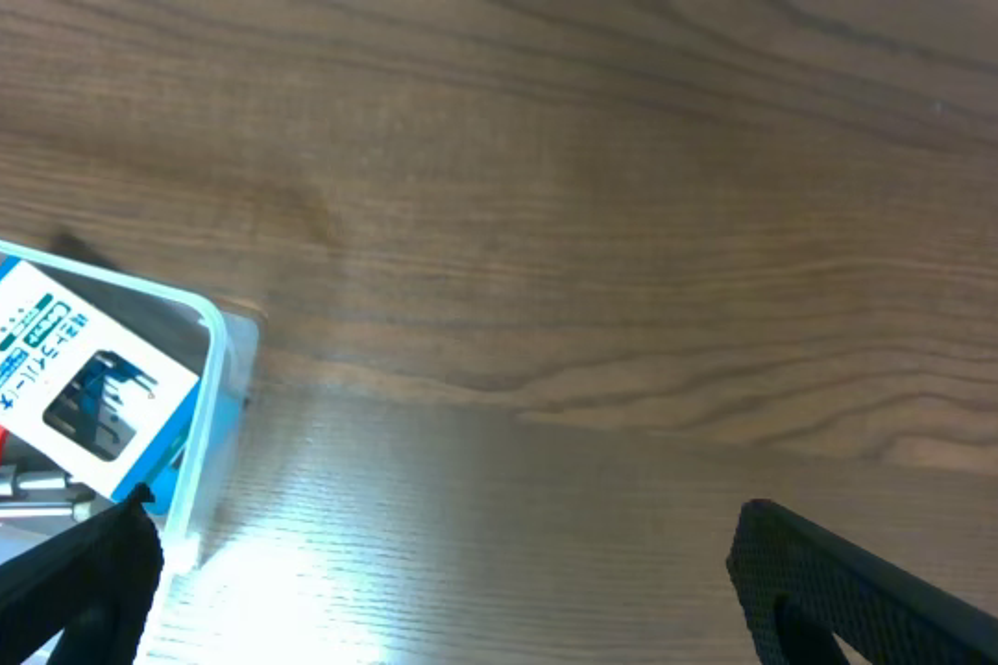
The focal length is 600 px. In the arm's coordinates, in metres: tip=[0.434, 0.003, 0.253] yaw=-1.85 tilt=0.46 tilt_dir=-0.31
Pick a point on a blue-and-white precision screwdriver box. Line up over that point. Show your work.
Blue-and-white precision screwdriver box: pixel (169, 350)
Where the gripper would land: (433, 404)
Offset right in the picture ≈ -0.159 m
Offset up in the picture ≈ 0.030 m
Picture right, in the arm's axes = (cos(yaw), sin(yaw)) = (cos(-1.85), sin(-1.85)) = (-0.276, -0.961)
Picture up, in the arm's axes = (-sin(yaw), cos(yaw)) = (0.961, -0.276)
Move = offset right · picture right + offset up · picture up = -0.159 · (-0.276, -0.961) + 0.030 · (0.961, -0.276) = (0.073, 0.145) m
Goal = tip + move = (0.434, 0.003) + (0.073, 0.145) = (0.507, 0.148) m
Distance to move = √(0.073² + 0.145²) = 0.162 m
Already lined up (within 0.02 m)? 0.162 ≥ 0.02, so no
